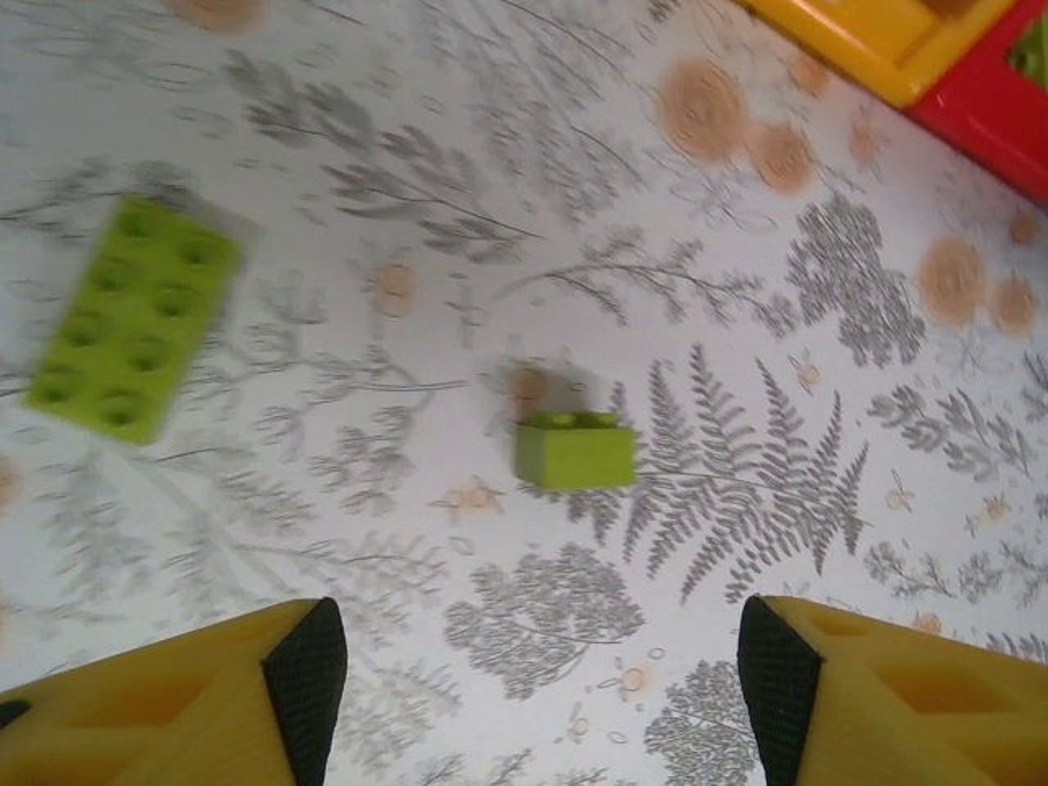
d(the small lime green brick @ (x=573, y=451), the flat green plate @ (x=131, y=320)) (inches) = 5
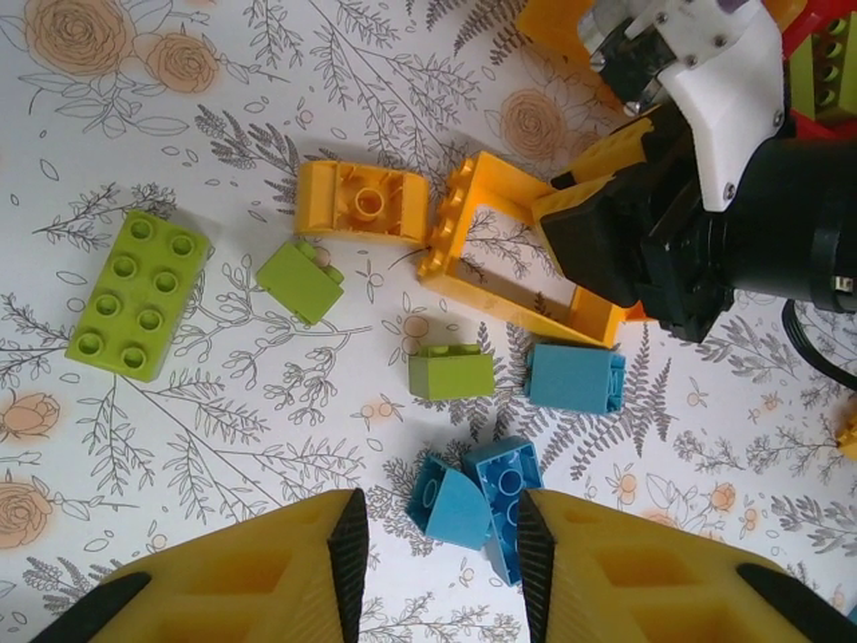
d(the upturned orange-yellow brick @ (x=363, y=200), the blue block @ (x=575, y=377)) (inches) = 5
